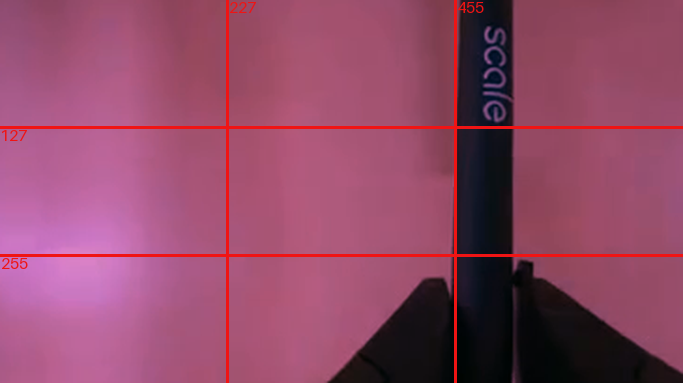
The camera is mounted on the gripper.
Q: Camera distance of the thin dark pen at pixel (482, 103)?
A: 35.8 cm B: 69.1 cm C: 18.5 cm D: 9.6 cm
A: D
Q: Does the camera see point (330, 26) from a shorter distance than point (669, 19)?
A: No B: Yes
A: A
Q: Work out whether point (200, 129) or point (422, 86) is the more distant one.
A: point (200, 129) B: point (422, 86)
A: A
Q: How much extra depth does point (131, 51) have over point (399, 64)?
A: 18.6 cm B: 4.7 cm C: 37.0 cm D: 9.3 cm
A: B
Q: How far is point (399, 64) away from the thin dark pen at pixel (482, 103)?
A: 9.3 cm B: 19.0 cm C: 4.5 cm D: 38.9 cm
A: A
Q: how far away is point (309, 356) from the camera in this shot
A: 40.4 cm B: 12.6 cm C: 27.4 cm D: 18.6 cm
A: D
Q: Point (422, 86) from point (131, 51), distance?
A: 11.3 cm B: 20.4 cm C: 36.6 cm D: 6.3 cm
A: A
